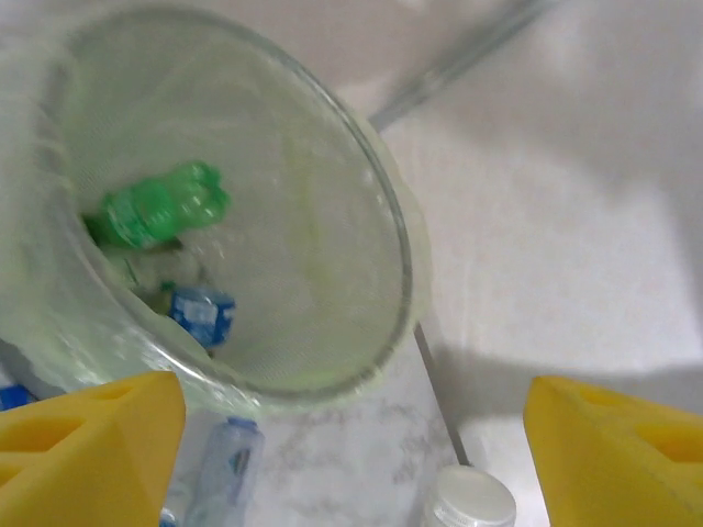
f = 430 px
Question: From the camera's view, to which side is the gripper displaced from the white cap @ (x=469, y=499), right or left?
Answer: Left

Question: Going by the picture, should the white cap @ (x=469, y=499) be shifted right or left to make it more off-centre?
Answer: Right

